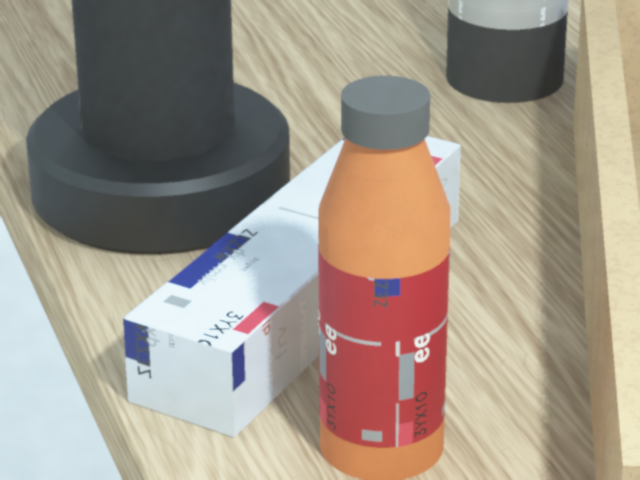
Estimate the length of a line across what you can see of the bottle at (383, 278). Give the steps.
Actual size ≈ 4.5 cm
Edge pixels: (318, 278), (448, 278)
Apparent size = 448 − 318 = 130 px
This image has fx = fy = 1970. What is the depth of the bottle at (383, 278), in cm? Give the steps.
Distance from the camera = focal length × actual size ÷ apparent size = 1970 × 4.5 ÷ 130 = 68.2 cm
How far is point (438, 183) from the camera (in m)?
0.670
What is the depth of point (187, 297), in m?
0.746
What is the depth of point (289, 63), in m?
1.020
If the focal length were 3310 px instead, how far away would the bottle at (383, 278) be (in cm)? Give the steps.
Distance from the camera = focal length × actual size ÷ apparent size = 3310 × 4.5 ÷ 130 = 114.6 cm
